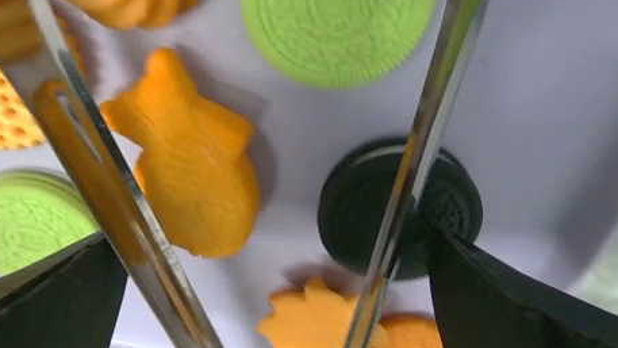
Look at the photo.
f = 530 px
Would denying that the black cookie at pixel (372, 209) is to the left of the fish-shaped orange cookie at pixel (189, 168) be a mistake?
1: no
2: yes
1

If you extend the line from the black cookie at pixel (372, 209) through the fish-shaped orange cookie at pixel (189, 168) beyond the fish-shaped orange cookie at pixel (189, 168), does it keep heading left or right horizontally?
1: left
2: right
1

